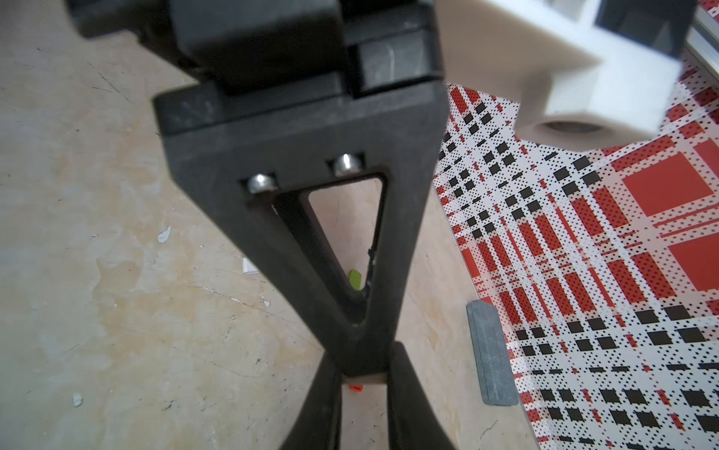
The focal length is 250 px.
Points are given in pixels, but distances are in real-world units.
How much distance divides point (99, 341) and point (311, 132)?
0.855ft

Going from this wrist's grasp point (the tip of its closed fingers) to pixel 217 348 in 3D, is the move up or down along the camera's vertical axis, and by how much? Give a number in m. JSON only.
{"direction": "down", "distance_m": 0.062}

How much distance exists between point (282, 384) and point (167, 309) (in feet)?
0.43

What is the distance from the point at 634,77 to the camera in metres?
0.07

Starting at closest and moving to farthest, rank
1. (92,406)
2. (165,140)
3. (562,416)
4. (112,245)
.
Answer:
(165,140)
(92,406)
(112,245)
(562,416)

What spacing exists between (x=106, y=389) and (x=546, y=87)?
1.024 feet

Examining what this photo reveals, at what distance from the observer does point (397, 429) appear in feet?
0.22

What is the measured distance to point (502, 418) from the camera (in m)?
0.44

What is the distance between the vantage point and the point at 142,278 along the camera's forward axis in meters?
0.23

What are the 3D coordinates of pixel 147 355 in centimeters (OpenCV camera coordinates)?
(-17.8, 10.4, 20.8)

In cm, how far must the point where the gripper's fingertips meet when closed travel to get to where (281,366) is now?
21.2

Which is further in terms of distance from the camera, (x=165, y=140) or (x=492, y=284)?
(x=492, y=284)

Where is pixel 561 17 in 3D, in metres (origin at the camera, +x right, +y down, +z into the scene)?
(0.049, -0.047, 0.061)

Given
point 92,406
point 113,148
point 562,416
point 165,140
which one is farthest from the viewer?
point 562,416

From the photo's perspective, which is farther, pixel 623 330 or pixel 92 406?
pixel 623 330

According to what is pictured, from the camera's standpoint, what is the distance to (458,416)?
386 mm

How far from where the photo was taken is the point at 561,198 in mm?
493

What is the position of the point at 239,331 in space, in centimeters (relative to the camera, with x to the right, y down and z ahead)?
(-12.5, 10.4, 25.6)

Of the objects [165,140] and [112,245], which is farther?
[112,245]

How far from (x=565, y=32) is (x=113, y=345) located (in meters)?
0.31

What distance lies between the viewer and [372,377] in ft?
0.28

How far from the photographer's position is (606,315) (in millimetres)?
446

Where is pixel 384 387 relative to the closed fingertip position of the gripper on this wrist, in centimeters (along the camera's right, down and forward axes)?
(2.9, 15.1, 23.3)

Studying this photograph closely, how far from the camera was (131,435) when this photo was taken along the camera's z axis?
186 mm

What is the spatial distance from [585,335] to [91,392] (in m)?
0.68

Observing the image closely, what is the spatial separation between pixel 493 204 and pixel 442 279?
22.3cm

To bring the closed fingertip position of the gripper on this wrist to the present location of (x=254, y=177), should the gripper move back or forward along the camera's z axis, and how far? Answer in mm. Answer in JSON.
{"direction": "back", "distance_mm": 35}
